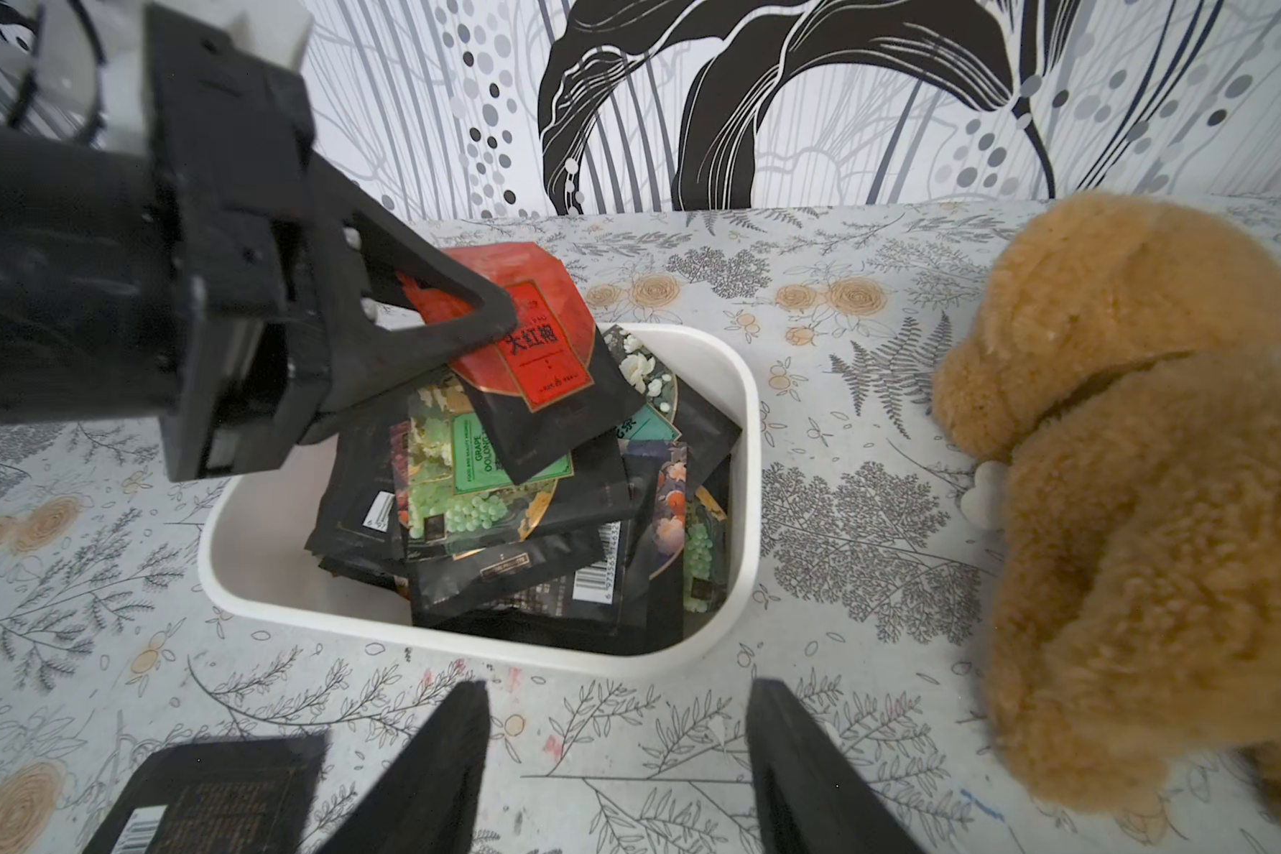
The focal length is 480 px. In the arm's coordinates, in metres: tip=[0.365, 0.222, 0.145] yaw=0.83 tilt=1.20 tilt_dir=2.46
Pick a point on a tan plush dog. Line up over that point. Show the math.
Tan plush dog: pixel (1129, 375)
Where the gripper would land: (667, 801)
Offset right in the image ≈ 0.183 m
Offset up in the image ≈ 0.109 m
Image right, in the arm's axes = (cos(yaw), sin(yaw)) = (cos(0.83), sin(0.83)) = (0.675, 0.738)
Image up, in the arm's axes = (-sin(yaw), cos(yaw)) = (-0.738, 0.675)
Move = offset right × image right + offset up × image up = 0.183 × (0.675, 0.738) + 0.109 × (-0.738, 0.675) = (0.043, 0.209) m
Target = tip + move = (0.365, 0.222) + (0.043, 0.209) = (0.408, 0.431) m
Length of the move = √(0.043² + 0.209²) = 0.213 m
Lined up before the move (within 0.02 m)? 0.213 ≥ 0.02, so no
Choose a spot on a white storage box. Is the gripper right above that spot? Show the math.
White storage box: pixel (267, 582)
Where the gripper would land: (667, 801)
Offset right in the image ≈ -0.183 m
Offset up in the image ≈ 0.075 m
Image right, in the arm's axes = (cos(yaw), sin(yaw)) = (cos(0.83), sin(0.83)) = (0.675, 0.738)
Image up, in the arm's axes = (-sin(yaw), cos(yaw)) = (-0.738, 0.675)
Move = offset right × image right + offset up × image up = -0.183 × (0.675, 0.738) + 0.075 × (-0.738, 0.675) = (-0.179, -0.084) m
Target = tip + move = (0.365, 0.222) + (-0.179, -0.084) = (0.186, 0.138) m
Length of the move = √((-0.179)² + (-0.084)²) = 0.198 m
Lined up (within 0.02 m)? 0.198 ≥ 0.02, so no
